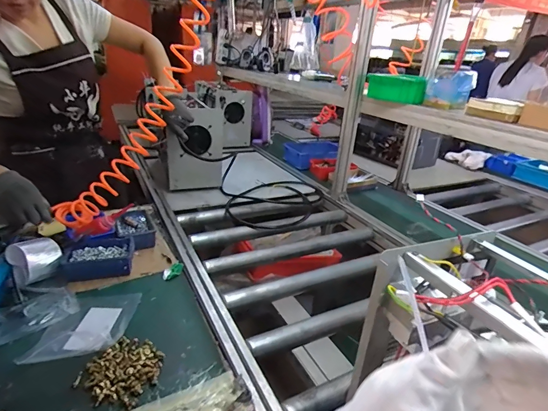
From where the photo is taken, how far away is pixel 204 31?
2223 mm

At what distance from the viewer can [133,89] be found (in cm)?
212.5

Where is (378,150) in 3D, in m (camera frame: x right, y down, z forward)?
(0.631, -0.336, 2.078)

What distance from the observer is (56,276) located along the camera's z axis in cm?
75.6

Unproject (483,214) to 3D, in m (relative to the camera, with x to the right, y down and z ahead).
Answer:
(0.928, 0.038, 1.515)

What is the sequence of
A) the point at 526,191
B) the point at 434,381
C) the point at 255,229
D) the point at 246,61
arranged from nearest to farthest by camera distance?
the point at 434,381, the point at 255,229, the point at 526,191, the point at 246,61

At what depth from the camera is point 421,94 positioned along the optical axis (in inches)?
40.93

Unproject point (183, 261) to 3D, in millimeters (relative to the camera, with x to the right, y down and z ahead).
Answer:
(-228, 142, 864)

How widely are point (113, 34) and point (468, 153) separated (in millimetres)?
1885

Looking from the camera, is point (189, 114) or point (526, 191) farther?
point (526, 191)

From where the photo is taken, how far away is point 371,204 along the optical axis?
4.754 feet

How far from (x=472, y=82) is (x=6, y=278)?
1246 mm

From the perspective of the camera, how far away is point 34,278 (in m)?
0.734

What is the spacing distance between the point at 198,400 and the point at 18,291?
0.482 metres

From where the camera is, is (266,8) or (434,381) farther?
(266,8)

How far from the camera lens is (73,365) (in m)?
0.567

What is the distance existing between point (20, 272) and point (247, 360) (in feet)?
1.679

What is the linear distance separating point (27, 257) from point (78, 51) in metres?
0.646

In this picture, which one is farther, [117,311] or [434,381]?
[117,311]

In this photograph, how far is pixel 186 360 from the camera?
59.4 cm

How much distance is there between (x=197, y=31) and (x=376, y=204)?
1.570 m

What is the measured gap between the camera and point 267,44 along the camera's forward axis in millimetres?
2480

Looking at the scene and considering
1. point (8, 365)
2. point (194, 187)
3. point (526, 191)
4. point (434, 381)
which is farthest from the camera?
point (526, 191)
